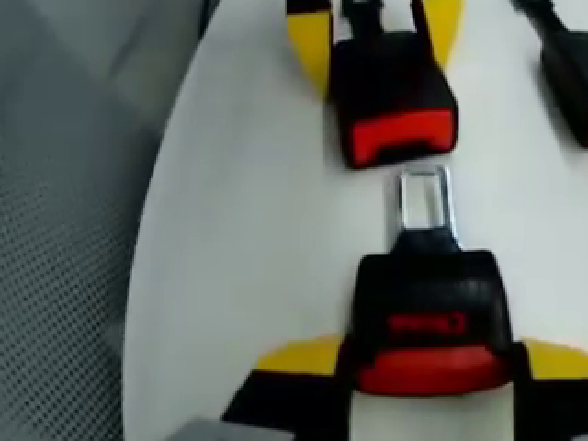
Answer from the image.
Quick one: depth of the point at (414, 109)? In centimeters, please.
Its depth is about 14.0 cm.
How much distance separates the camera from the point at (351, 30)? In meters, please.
The depth is 0.212 m.
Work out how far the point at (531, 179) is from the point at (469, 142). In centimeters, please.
3.4 cm or so.
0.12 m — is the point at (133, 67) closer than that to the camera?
no
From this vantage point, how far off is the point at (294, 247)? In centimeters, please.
I'd estimate 15.8 cm.
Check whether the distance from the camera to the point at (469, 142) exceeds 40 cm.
no
